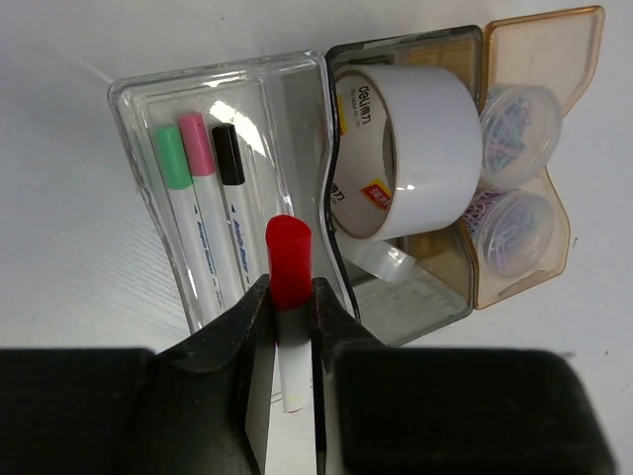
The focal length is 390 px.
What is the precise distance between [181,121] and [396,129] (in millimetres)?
105

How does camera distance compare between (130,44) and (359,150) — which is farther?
(359,150)

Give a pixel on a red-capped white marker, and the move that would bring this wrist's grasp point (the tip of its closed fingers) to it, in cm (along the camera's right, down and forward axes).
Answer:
(289, 263), offset (0.0, -1.1, -4.2)

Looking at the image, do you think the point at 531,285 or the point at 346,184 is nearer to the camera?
the point at 346,184

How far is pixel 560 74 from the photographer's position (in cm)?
20.8

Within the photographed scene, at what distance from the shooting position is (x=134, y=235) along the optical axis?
0.21m

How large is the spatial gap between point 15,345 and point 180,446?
0.685 ft

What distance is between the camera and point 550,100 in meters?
0.21

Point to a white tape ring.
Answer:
[419, 149]

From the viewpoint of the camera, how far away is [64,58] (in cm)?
17.1

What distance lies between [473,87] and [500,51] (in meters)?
0.02

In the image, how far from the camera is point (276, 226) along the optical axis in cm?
10.5

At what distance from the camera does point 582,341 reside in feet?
1.44

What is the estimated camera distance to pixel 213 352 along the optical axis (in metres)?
0.08

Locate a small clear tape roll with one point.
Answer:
(385, 261)

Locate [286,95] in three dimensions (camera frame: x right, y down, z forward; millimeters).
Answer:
(-12, -79, 209)

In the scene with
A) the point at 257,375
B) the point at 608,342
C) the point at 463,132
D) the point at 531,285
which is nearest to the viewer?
the point at 257,375

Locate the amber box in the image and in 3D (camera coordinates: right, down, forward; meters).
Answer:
(553, 39), at (0.123, -0.102, 0.193)

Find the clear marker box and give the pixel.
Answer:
[128, 111]

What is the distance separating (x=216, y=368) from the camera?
5.8 centimetres

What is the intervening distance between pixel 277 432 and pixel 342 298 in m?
0.16

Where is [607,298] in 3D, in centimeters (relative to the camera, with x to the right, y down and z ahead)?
(33.2, 6.3, 42.7)
